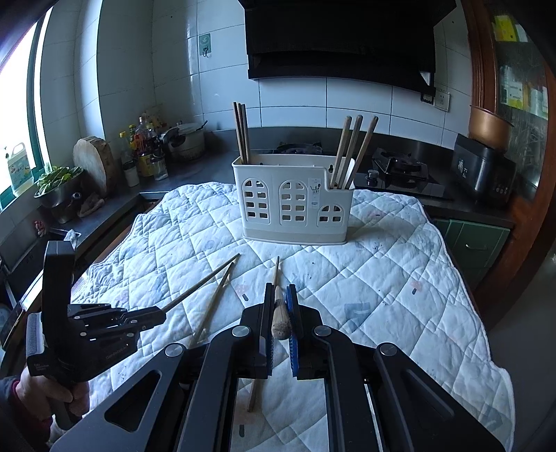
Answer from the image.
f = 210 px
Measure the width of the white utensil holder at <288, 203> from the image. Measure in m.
Roughly 0.186 m.
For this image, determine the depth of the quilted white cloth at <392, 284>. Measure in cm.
That's 28.9 cm.
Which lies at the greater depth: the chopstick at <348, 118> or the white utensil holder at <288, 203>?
The white utensil holder, it's more distant.
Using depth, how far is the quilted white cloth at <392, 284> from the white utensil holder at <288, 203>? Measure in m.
approx 0.209 m
